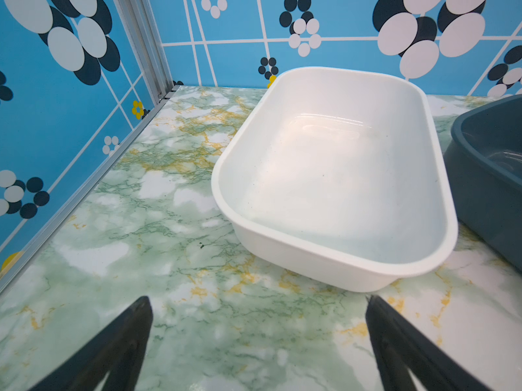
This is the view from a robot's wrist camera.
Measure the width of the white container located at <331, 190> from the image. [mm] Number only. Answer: 173
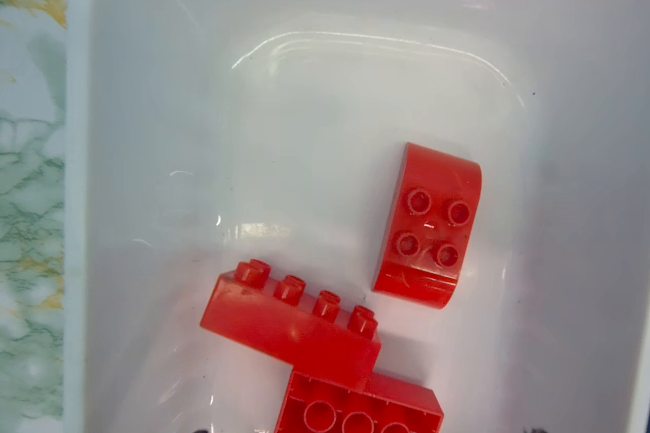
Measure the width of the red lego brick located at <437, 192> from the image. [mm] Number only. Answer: 33
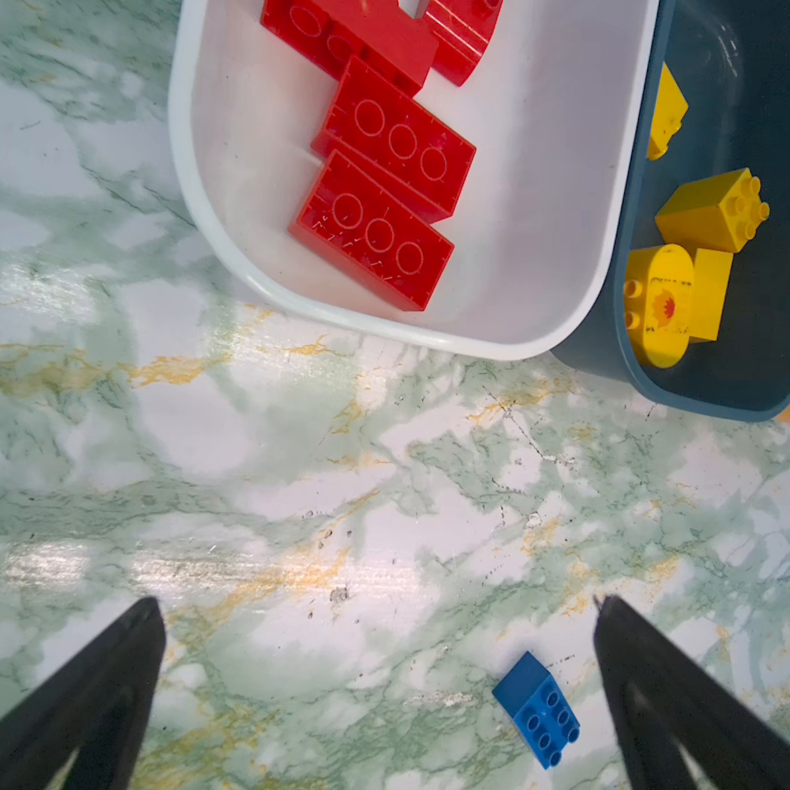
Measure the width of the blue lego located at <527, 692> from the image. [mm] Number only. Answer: 31
